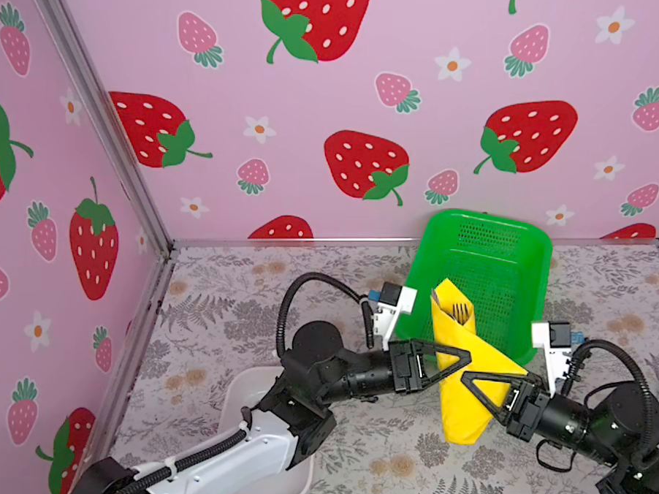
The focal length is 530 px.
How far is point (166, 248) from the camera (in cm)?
125.3
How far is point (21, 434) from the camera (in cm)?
79.7
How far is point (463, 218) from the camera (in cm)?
117.7
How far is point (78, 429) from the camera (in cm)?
94.5
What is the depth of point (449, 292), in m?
0.713
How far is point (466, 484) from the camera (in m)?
0.887
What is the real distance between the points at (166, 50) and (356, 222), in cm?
50.1
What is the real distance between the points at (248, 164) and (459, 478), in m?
0.749
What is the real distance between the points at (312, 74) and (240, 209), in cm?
37.5
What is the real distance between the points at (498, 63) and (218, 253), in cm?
72.4
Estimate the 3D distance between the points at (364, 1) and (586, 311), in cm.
72.9
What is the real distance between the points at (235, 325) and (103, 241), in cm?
29.9
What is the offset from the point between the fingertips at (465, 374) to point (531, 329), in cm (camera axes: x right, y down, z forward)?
7.8, -5.9, -2.9
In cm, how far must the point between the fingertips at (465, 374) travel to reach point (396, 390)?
10.3
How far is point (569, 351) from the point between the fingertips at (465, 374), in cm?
13.2
